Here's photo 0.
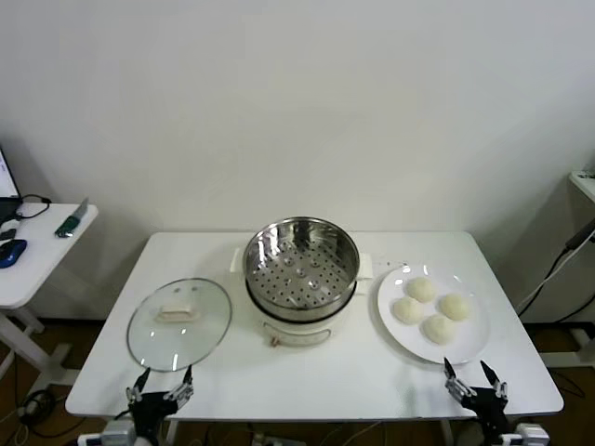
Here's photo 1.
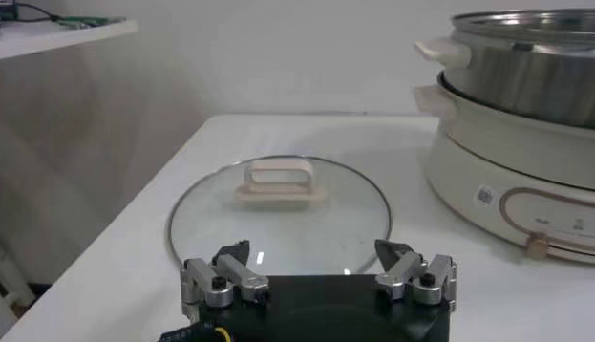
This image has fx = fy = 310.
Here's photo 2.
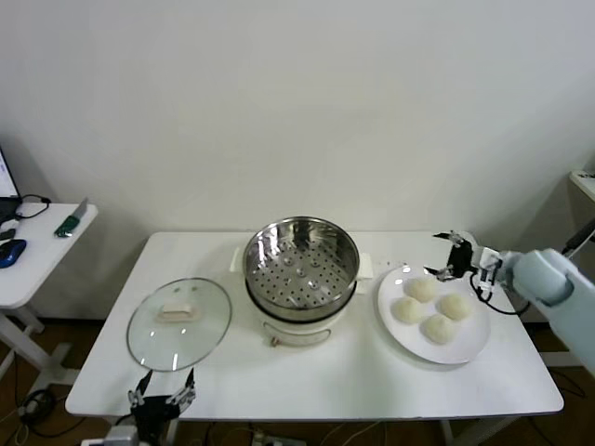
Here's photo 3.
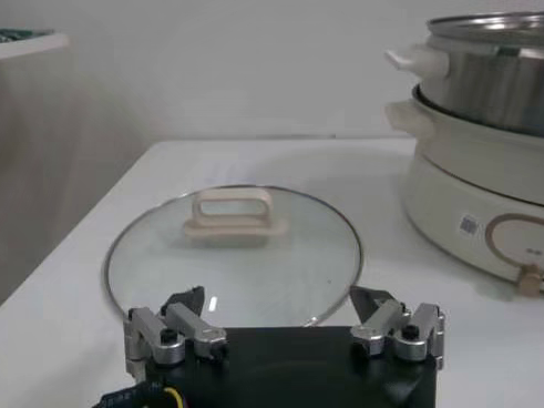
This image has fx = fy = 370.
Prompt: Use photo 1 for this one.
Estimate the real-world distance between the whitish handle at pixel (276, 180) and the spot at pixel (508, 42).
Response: 11.2 inches.

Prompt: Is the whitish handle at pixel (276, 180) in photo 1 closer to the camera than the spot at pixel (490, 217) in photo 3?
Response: No.

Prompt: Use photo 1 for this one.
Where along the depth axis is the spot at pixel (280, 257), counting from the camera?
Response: 13.6 inches.

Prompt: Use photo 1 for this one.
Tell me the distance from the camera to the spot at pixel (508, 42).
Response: 11.1 inches.

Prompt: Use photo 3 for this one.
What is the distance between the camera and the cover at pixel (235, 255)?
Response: 15.9 inches.

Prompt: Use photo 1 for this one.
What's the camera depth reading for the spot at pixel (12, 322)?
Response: 33.8 inches.

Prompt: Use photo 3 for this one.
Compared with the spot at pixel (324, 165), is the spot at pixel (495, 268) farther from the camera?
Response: No.

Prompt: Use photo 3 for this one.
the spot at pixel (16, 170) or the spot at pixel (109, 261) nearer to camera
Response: The spot at pixel (109, 261).

